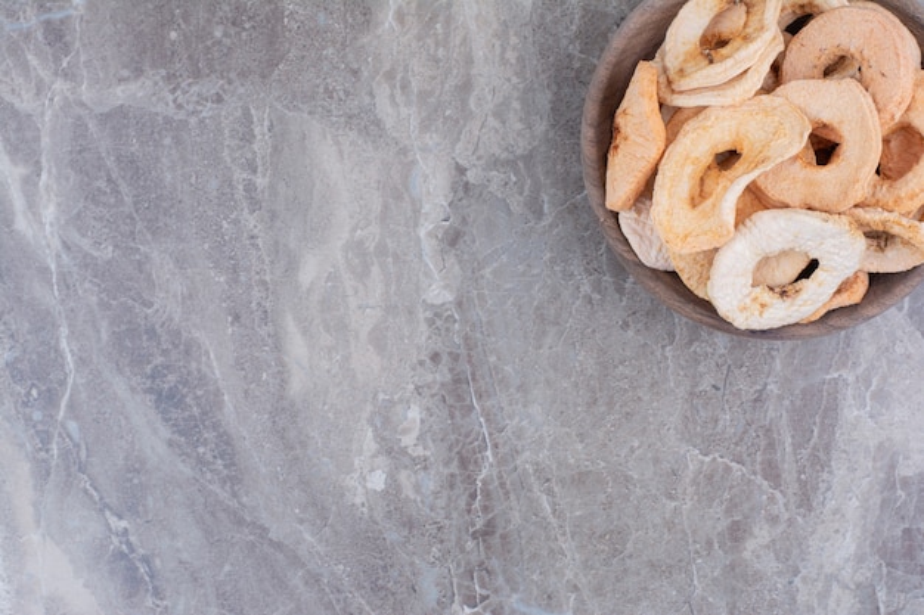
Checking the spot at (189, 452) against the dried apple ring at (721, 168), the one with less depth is the dried apple ring at (721, 168).
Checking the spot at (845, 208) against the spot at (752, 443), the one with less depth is the spot at (845, 208).
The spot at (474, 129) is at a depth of 19 in.
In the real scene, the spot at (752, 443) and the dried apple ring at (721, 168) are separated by 5 in, point to point.
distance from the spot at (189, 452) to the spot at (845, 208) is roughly 10 in
